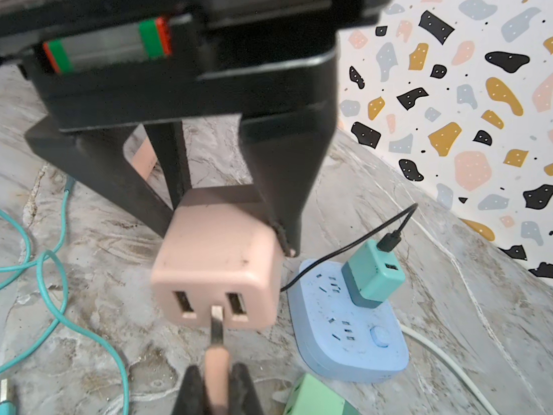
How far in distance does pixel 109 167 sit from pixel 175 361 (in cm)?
20.0

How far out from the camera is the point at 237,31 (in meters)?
0.066

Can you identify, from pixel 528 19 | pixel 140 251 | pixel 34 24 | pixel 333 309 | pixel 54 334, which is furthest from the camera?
pixel 528 19

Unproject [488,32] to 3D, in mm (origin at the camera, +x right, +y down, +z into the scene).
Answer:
(302, -240, 546)

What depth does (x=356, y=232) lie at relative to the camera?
46.2 centimetres

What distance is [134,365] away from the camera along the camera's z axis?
0.767 ft

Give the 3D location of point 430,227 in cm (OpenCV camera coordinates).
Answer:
(21.9, 2.6, 55.0)

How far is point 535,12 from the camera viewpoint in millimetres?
517

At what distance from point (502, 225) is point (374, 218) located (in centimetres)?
26.1

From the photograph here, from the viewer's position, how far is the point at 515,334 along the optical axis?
0.465 metres

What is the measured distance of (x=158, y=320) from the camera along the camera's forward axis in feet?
0.862

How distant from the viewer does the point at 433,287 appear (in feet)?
1.494

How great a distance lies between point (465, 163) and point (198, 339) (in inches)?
21.12

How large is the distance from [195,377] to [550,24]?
634 millimetres

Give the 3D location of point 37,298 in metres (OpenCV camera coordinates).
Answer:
(-0.179, 0.064, 0.228)

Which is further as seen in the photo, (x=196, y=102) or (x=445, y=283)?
(x=445, y=283)

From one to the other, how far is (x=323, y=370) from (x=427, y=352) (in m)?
0.140

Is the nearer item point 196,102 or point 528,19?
point 196,102

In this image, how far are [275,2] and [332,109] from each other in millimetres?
21

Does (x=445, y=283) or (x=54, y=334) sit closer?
(x=54, y=334)

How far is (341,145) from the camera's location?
0.618 meters

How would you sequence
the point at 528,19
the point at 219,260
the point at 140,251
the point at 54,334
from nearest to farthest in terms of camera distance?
1. the point at 219,260
2. the point at 54,334
3. the point at 140,251
4. the point at 528,19

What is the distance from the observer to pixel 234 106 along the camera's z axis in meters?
0.068
